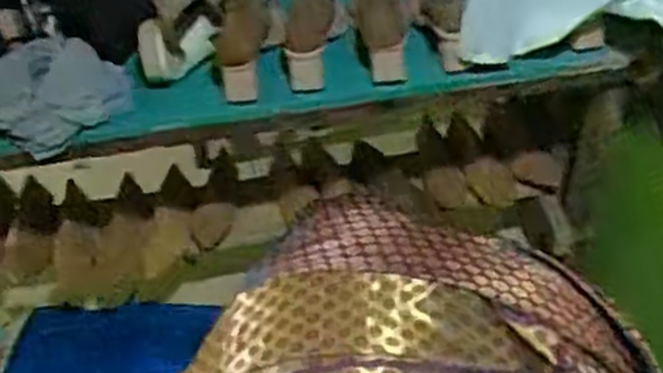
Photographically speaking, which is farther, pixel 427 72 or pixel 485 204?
pixel 485 204

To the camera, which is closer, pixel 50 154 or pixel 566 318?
pixel 566 318

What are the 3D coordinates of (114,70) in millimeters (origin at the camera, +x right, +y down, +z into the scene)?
(-321, -172, 1260)

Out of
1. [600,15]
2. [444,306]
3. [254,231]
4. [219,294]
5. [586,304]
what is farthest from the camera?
[219,294]

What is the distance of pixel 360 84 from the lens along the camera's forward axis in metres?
1.236

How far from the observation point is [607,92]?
1417 millimetres

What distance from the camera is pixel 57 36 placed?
1239 mm

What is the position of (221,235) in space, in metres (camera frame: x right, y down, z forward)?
(-0.211, 0.094, 1.618)

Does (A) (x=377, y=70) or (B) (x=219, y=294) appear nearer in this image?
(A) (x=377, y=70)

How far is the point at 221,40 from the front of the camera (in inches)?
51.05

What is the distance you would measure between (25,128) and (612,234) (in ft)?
3.453

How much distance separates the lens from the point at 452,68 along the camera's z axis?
1.205 m

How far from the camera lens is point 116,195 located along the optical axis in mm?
1719

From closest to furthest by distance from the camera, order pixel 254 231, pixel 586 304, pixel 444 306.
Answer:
pixel 444 306
pixel 586 304
pixel 254 231

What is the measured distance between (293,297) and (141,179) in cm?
78.6

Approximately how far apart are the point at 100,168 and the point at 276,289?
2.633 ft

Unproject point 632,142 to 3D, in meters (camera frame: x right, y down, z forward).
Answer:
(0.525, -0.077, 1.470)

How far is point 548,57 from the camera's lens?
1.221 metres

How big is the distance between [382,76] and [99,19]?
0.443 metres

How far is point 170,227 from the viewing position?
5.331 ft

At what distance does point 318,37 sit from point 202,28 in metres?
0.174

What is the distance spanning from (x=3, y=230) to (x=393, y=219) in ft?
2.972

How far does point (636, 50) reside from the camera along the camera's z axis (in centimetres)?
124.0
